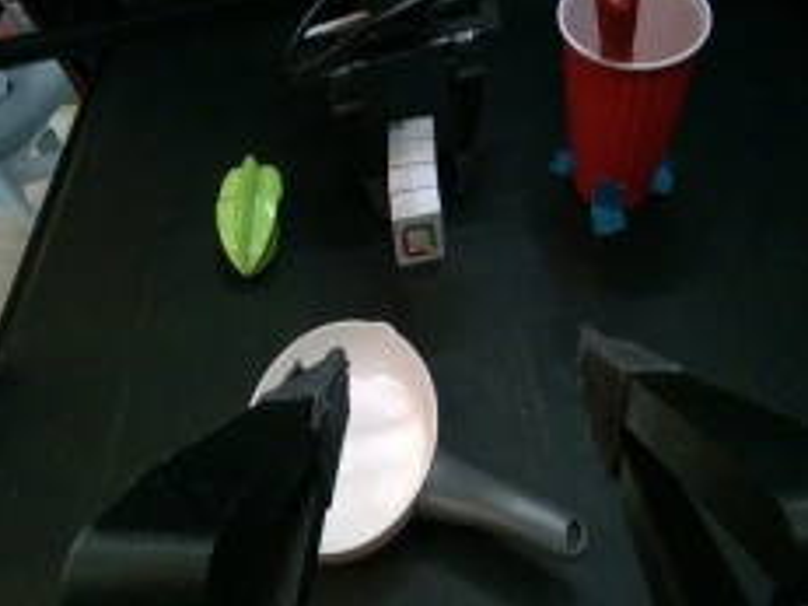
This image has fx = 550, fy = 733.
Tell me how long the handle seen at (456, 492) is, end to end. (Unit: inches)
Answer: In real life, the handle seen at (456, 492) is about 3.1 in long.
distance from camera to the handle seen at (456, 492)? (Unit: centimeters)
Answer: The handle seen at (456, 492) appears at a camera distance of 28.2 cm.
